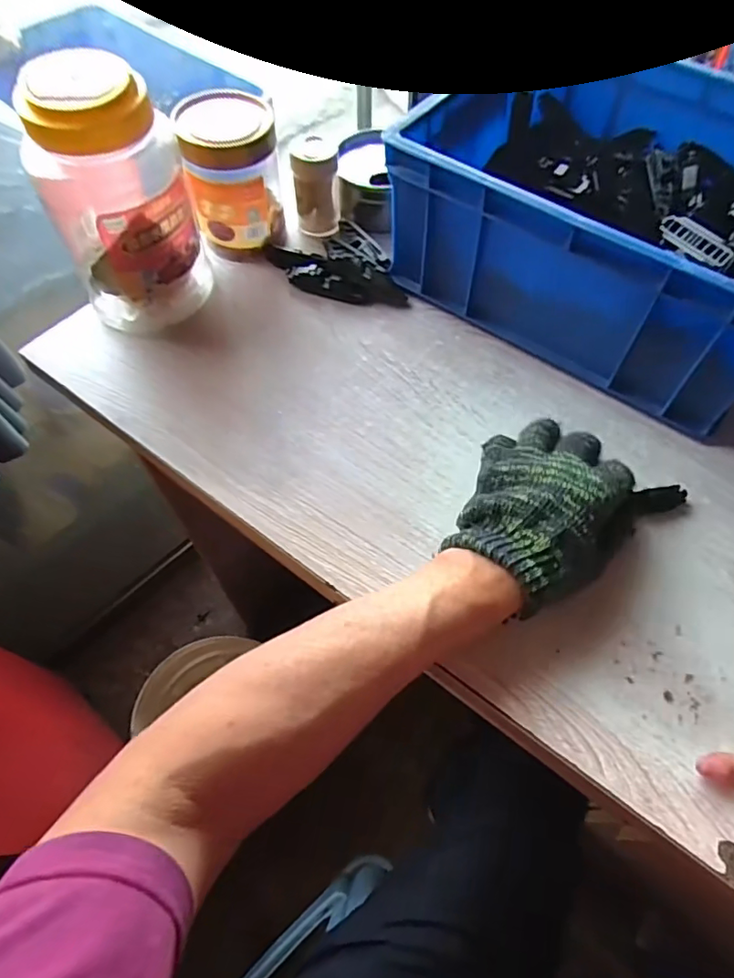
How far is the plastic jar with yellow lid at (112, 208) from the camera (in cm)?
43.7
